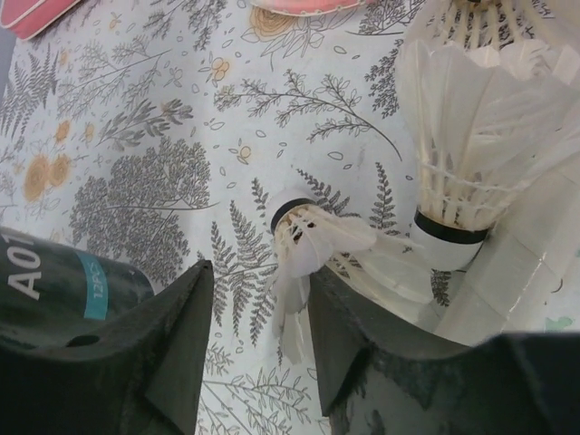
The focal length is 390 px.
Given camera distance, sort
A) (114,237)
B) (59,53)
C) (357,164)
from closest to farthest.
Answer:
(357,164)
(114,237)
(59,53)

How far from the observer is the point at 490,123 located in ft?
0.380

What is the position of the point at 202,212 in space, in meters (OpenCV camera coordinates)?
(-0.055, -0.003, 0.243)

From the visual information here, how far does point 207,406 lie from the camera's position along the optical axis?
21.6 cm

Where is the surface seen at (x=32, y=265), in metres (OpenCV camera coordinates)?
(-0.110, 0.020, 0.158)

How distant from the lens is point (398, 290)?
0.154 m

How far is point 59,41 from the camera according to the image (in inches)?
15.07

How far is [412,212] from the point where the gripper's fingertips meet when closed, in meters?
0.077

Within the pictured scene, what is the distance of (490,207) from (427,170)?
25 mm

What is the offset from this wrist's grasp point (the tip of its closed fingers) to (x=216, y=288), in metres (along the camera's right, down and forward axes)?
(-0.032, 0.022, 0.079)

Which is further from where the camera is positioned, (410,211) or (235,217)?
(235,217)

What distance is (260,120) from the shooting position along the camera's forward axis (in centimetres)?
23.3

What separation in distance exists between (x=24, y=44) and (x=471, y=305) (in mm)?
521

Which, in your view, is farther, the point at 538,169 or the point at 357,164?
the point at 357,164

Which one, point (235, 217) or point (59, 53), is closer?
point (235, 217)

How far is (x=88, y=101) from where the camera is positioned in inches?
13.18

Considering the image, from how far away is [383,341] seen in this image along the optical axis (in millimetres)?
76

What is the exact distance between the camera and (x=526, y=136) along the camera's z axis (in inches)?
4.55

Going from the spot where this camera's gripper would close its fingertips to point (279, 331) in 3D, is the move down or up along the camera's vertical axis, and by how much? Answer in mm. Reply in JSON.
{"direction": "down", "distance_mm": 38}

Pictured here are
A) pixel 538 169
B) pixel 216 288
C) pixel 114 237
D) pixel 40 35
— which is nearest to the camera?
pixel 538 169

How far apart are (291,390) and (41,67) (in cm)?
41.1

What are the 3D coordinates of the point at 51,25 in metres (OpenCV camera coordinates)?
(-0.254, -0.204, 0.397)

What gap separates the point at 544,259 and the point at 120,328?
0.438 feet

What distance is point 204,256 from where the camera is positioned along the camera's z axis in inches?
9.32

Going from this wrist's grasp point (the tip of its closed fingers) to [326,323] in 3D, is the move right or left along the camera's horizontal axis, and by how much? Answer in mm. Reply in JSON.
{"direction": "right", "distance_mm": 21}

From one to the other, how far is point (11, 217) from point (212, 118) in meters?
0.268

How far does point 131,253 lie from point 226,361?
0.109 meters
